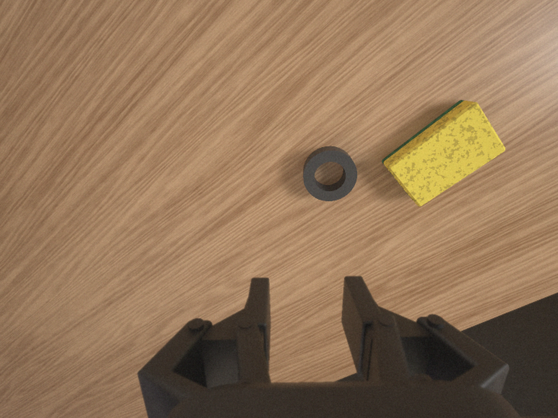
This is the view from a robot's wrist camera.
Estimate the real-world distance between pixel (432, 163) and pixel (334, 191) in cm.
9.6

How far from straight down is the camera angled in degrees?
26

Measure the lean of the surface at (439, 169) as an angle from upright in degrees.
90

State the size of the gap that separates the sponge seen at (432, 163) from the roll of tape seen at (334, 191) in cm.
2.9

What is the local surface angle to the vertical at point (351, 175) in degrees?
90

